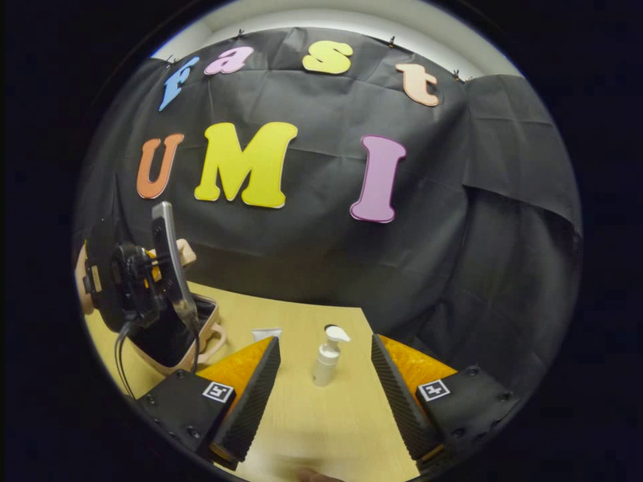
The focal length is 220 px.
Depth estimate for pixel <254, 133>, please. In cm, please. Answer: 67.5 centimeters
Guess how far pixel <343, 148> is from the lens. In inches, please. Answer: 27.6 inches
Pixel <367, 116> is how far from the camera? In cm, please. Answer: 68.1 centimeters
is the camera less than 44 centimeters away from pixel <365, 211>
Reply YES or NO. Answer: NO
